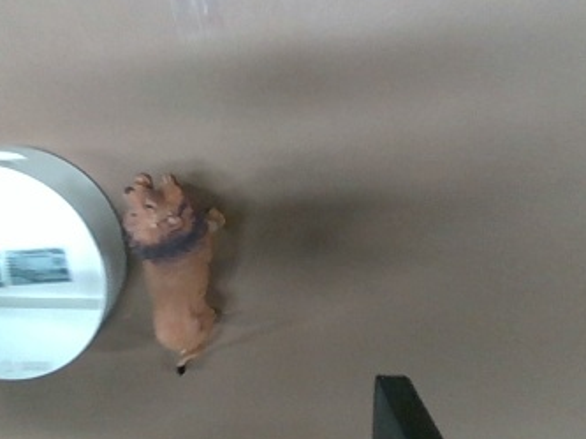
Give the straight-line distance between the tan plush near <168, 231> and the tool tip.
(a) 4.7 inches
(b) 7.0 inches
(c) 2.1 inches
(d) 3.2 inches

a

